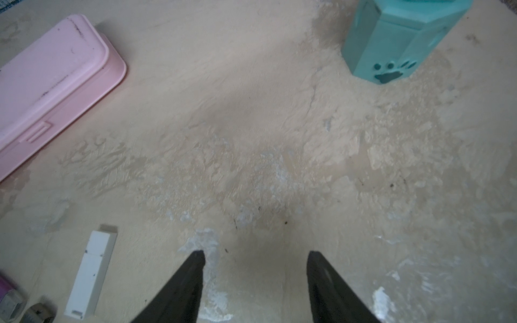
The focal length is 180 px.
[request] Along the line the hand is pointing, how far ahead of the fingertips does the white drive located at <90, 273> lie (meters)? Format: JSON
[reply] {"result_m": 0.025}
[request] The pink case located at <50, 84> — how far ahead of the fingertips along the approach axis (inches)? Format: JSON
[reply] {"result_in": 4.7}
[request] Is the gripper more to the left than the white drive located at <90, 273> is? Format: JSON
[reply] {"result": false}
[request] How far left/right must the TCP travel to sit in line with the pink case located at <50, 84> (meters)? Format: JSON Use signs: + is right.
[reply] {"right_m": -0.196}
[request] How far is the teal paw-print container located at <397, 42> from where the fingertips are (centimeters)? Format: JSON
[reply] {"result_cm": 15.7}
